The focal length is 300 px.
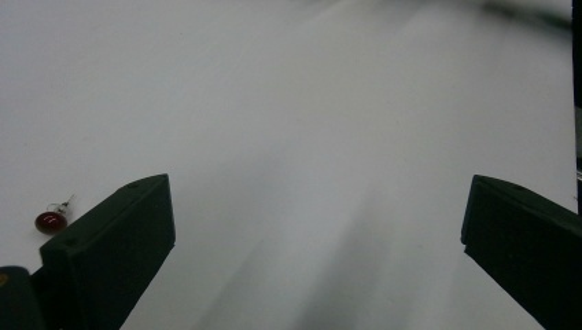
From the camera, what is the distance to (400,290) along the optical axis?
0.448 ft

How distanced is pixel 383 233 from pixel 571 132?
19.4 centimetres

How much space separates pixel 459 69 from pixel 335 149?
0.17m

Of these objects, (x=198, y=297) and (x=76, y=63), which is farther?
(x=76, y=63)

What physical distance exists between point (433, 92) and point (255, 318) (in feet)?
0.69

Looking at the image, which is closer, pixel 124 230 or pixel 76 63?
pixel 124 230

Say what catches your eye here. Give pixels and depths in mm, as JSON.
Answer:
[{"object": "small red earring", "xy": [52, 220], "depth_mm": 127}]

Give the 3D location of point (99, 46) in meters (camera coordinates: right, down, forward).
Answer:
(-0.141, -0.087, 0.217)

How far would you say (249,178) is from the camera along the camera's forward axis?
164 mm

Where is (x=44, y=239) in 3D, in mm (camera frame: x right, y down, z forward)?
(-108, 33, 129)

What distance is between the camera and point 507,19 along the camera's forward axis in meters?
0.35

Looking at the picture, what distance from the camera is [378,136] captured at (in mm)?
198

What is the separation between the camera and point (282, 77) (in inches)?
8.75

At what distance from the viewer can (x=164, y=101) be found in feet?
0.63

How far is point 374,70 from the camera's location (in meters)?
0.24

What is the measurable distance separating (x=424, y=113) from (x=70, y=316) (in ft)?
0.74

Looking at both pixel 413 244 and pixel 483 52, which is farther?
pixel 483 52

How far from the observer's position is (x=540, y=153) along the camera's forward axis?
20.9 centimetres
